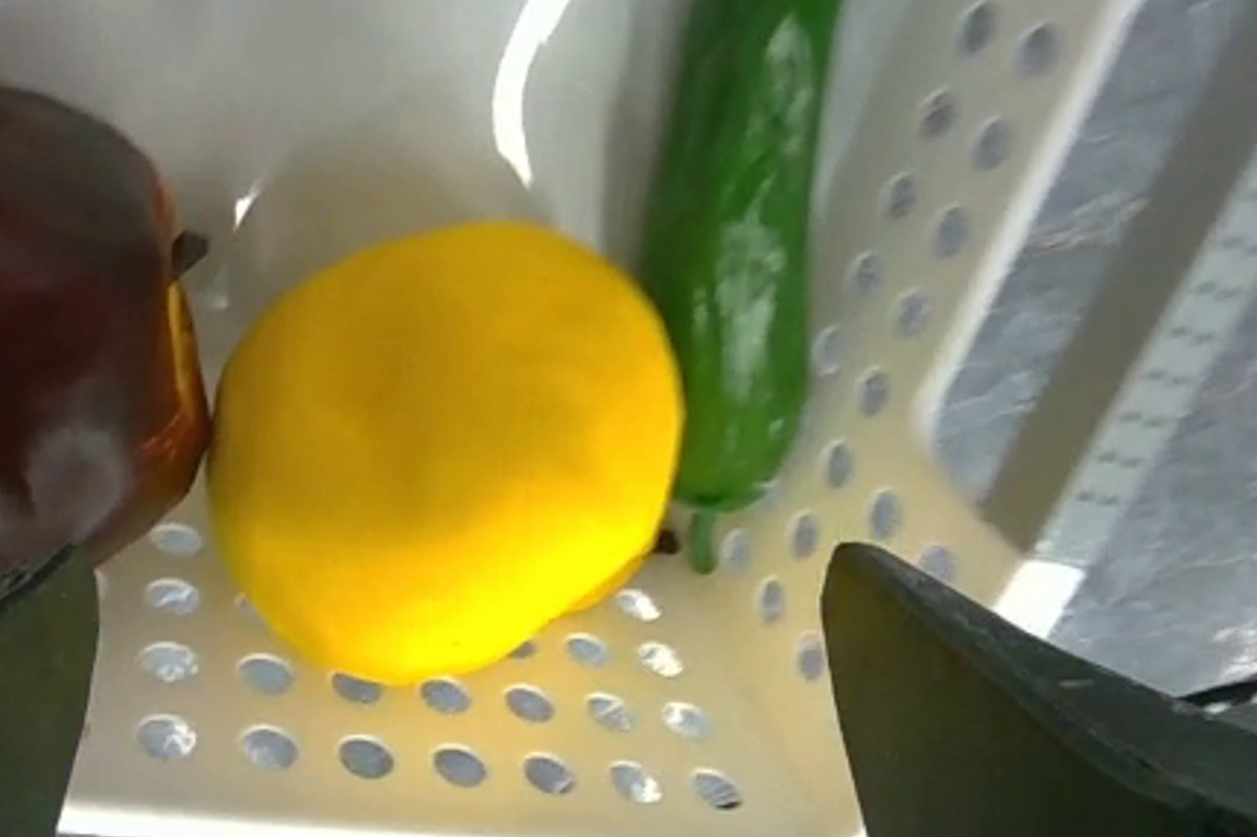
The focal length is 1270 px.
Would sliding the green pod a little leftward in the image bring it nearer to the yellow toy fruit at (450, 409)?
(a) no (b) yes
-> (b) yes
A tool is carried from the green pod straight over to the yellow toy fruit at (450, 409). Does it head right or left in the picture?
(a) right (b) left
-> (b) left
